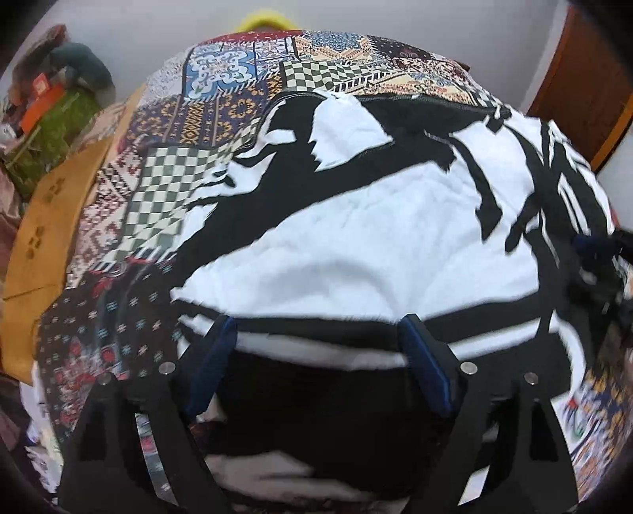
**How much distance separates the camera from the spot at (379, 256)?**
Estimated at 11.4cm.

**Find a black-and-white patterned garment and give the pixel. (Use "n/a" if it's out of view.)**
(356, 237)

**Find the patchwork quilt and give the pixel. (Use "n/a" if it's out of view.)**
(206, 115)

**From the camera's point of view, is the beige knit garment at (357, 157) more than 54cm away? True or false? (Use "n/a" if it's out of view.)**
n/a

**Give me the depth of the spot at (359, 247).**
Somewhere near 11.6cm.

